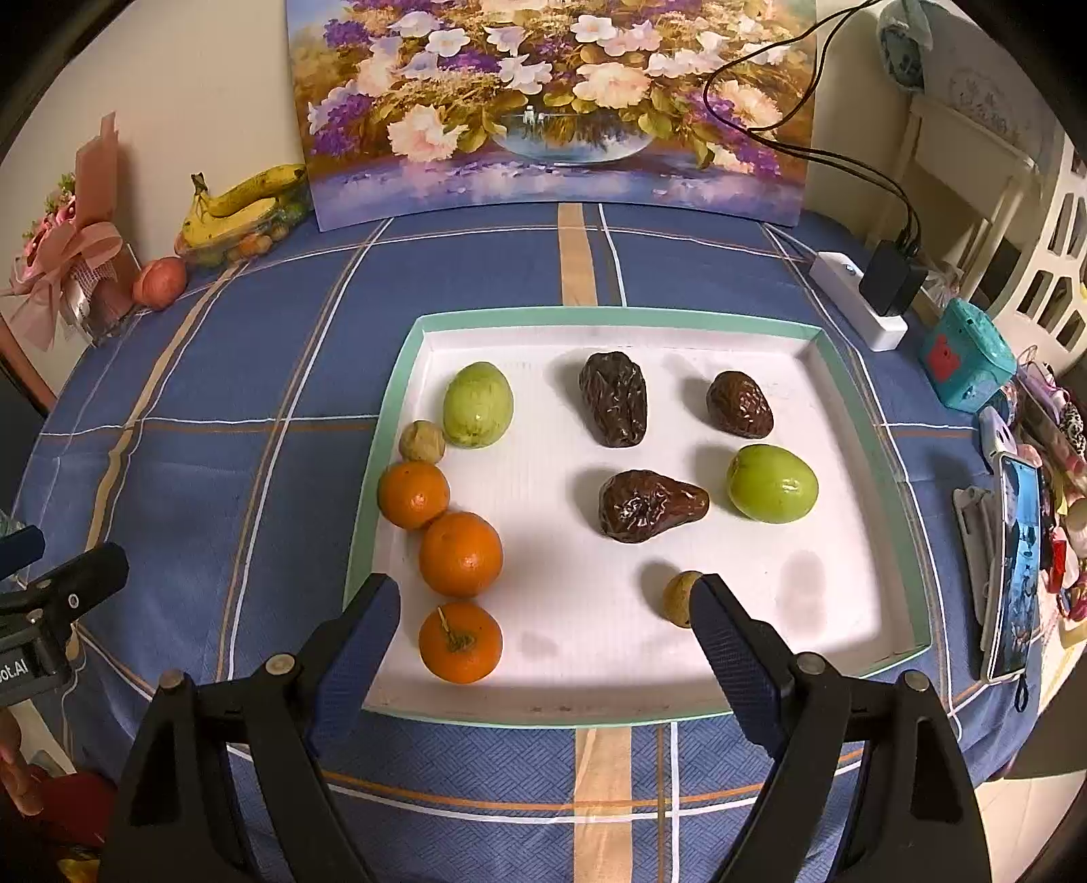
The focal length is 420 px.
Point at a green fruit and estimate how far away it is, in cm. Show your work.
Position in the image: (477, 405)
Edges: (442, 405), (513, 405)
Size in the image = 513 − 442 = 71 px
Physical size ≈ 3.8 cm
Depth = focal length × physical size / size in the image = 420 × 3.8 / 71 = 22.5 cm
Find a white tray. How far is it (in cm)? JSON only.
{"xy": [838, 424], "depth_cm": 23.5}
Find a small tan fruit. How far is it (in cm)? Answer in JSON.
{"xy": [422, 442], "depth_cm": 21.6}
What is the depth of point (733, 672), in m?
0.078
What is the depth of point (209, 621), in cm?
18.2
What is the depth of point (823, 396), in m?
0.249
